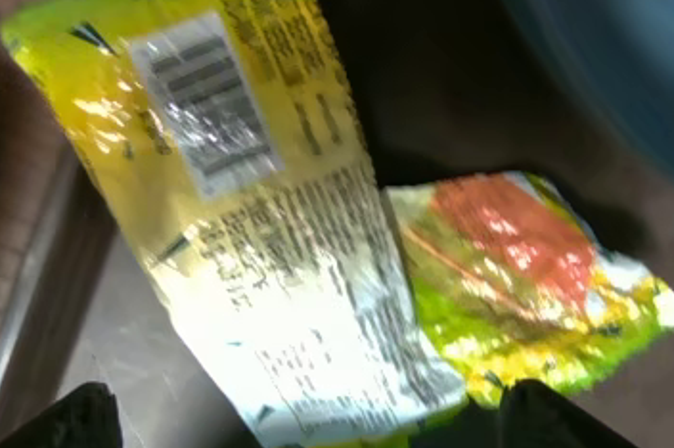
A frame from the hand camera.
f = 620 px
**Question:** If something struck the yellow-green snack wrapper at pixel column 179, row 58 on its right as seen in the photo, would the yellow-green snack wrapper move toward the middle or the edge of the frame?
Options: the middle | the edge
**Answer:** the edge

**Question:** Starting at the middle of the photo, does the path to the yellow-green snack wrapper head away from or towards the right border?
Options: towards | away from
**Answer:** away from

